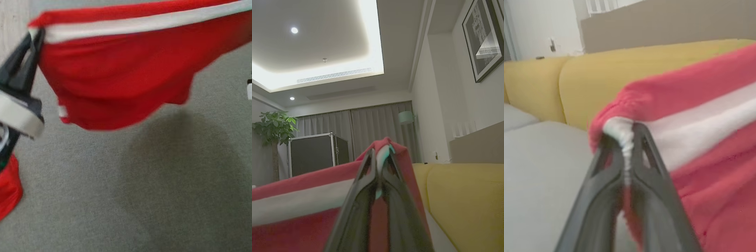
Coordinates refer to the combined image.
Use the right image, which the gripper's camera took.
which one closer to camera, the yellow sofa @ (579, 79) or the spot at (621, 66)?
The spot at (621, 66) is closest.

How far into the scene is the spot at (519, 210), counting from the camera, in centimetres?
Close to 71 centimetres.

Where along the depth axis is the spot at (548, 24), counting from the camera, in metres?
I'd say 2.17 metres.

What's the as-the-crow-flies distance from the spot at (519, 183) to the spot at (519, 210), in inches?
Best guess: 6 inches.

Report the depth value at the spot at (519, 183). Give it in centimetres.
I'd say 85 centimetres.

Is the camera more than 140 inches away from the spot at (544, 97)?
No

